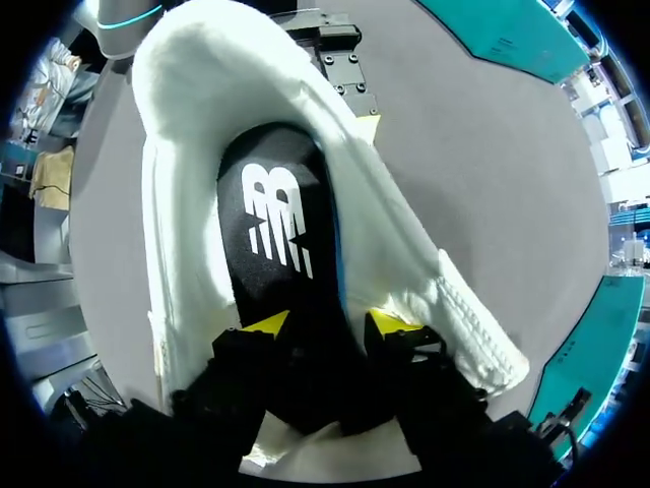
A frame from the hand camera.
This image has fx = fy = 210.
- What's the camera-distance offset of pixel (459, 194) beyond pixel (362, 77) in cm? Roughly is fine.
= 5
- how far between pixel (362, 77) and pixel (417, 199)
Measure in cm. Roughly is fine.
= 9
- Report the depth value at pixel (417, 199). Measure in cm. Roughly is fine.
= 14
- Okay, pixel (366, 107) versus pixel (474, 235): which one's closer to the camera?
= pixel (366, 107)
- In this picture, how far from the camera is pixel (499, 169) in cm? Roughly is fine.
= 14
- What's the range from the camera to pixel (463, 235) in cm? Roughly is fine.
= 14
